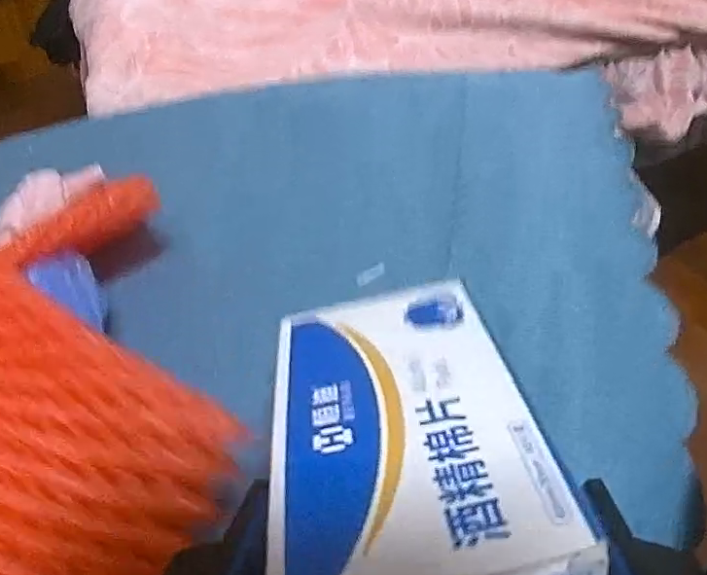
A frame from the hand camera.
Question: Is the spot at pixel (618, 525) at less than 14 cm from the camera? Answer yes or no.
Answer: yes

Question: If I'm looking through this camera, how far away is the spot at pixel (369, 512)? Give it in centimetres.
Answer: 9.6

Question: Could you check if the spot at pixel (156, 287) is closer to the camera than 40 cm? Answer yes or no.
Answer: yes

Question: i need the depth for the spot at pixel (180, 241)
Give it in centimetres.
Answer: 25.9

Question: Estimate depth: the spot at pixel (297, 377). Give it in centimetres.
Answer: 13.7

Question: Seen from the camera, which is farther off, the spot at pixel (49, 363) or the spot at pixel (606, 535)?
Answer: spot at pixel (49, 363)

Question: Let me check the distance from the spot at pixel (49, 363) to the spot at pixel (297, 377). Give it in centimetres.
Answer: 6.0

